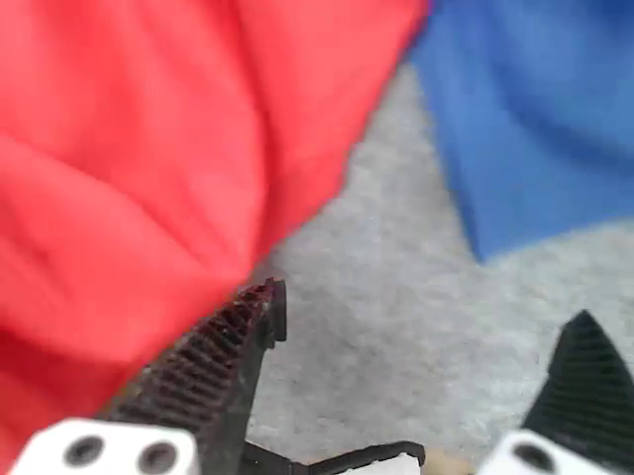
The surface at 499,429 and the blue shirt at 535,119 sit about 15.8 centimetres from each other.
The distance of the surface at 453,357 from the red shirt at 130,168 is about 16.0 centimetres.
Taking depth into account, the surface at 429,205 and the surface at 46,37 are 14.5 centimetres apart.
